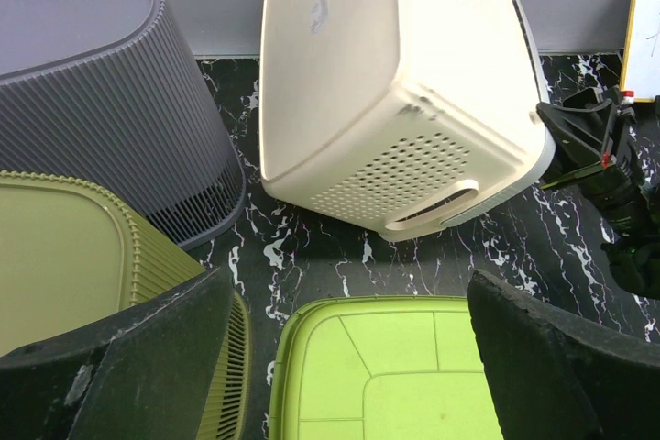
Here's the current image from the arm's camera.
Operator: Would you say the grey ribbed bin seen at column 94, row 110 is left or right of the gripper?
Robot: left
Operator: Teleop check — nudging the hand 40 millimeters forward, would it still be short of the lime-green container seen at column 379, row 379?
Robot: Yes
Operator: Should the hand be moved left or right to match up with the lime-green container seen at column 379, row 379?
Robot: right
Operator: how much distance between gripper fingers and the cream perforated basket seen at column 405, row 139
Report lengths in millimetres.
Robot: 202
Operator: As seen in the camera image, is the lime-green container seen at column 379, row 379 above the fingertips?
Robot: No
